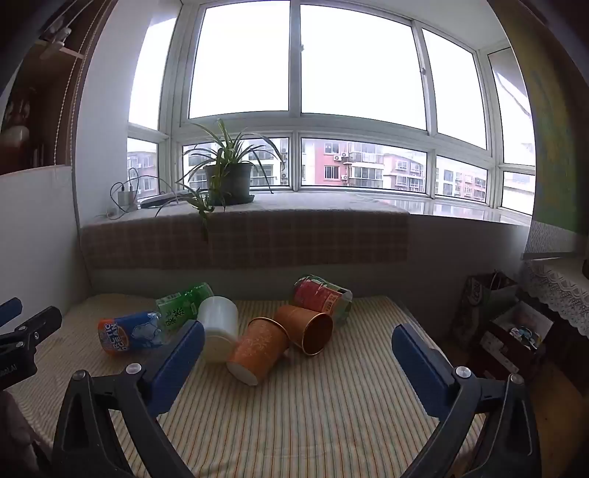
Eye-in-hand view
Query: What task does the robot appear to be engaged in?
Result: Picking up or sorting items
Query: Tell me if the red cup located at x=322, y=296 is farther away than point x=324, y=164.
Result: no
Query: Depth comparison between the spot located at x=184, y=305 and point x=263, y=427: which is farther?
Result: spot located at x=184, y=305
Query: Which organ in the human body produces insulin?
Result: The pancreas
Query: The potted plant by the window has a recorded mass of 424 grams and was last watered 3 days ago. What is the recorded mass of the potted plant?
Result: The recorded mass of the potted plant is 424 grams.
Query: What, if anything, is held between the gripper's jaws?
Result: The gripper is not holding anything.
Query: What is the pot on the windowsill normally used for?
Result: Growing a plant
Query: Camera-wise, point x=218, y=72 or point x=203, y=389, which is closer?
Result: point x=203, y=389
